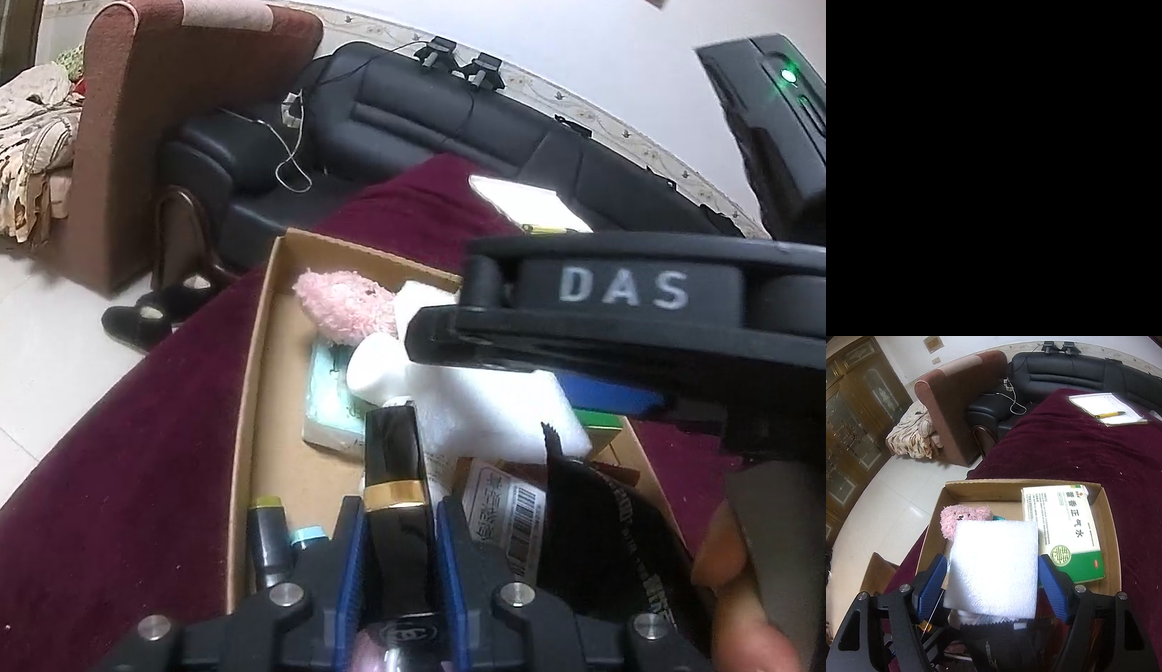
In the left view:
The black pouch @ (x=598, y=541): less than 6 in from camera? Yes
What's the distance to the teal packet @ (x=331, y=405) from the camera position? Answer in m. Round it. ~0.17 m
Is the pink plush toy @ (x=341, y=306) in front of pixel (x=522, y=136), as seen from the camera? Yes
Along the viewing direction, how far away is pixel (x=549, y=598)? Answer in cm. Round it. ~7 cm
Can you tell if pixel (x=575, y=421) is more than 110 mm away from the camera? Yes
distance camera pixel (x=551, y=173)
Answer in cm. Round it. ~138 cm
